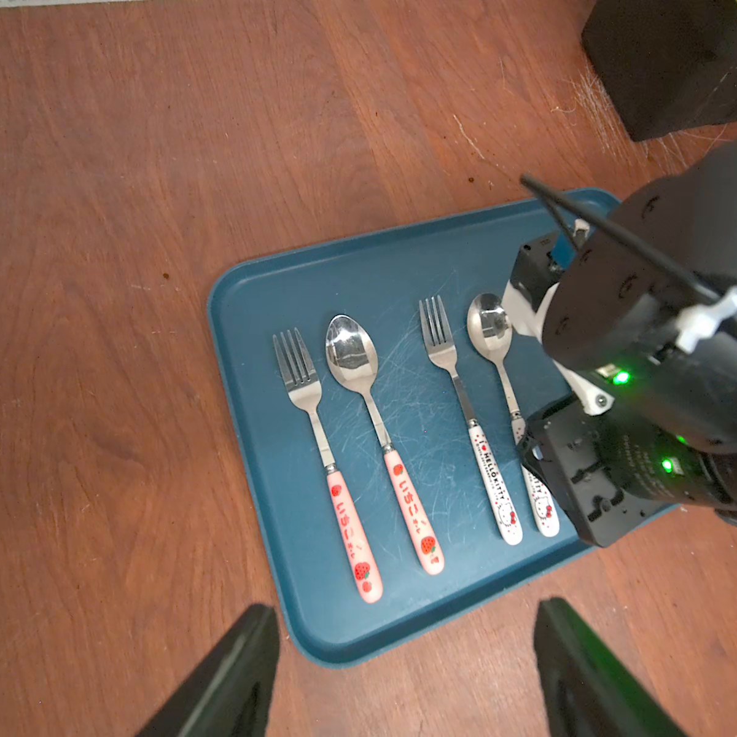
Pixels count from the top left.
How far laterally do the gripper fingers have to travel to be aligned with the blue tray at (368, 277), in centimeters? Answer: Probably 3.5 centimeters left.
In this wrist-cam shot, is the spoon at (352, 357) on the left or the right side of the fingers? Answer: I'm going with left.
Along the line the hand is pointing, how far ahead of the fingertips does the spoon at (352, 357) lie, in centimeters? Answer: 20.9 centimeters in the pointing direction.
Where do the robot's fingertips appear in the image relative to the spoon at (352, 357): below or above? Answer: In the image, the robot's fingertips are below the spoon at (352, 357).
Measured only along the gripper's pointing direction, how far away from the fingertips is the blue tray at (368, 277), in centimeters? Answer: 27.0 centimeters along the approach axis.
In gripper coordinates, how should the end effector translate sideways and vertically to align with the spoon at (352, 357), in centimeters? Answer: You'd move 4.3 centimeters left and 3.5 centimeters down.
